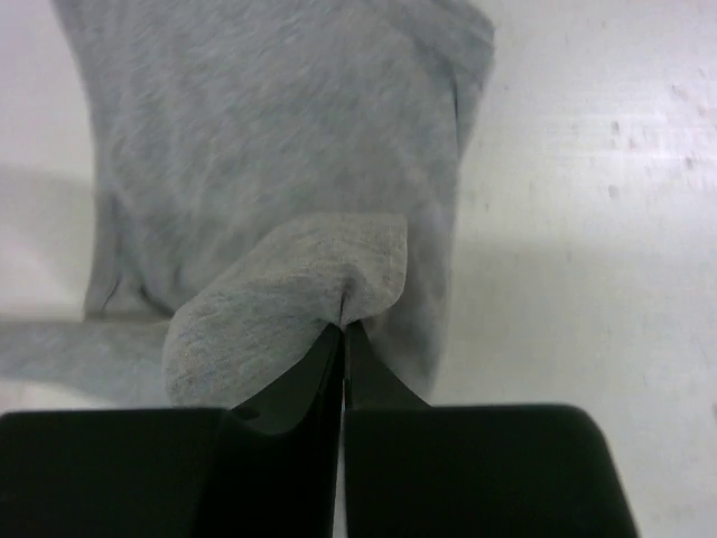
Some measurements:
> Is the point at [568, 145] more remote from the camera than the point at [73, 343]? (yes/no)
No.
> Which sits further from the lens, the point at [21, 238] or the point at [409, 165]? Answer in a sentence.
Between the point at [409, 165] and the point at [21, 238], the object deeper in the scene is the point at [21, 238].
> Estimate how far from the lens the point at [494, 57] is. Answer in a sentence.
Seen from the camera, the point at [494, 57] lies at a depth of 172 mm.
